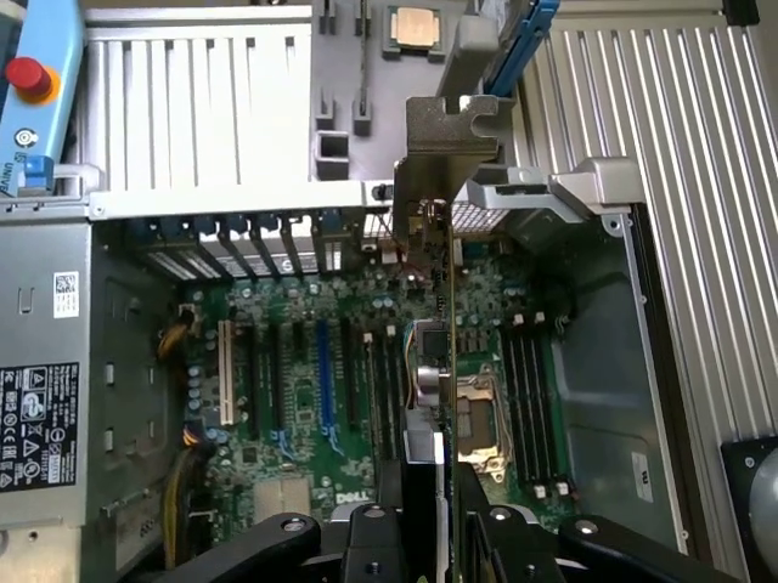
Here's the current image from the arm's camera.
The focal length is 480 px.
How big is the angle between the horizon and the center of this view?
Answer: 78°
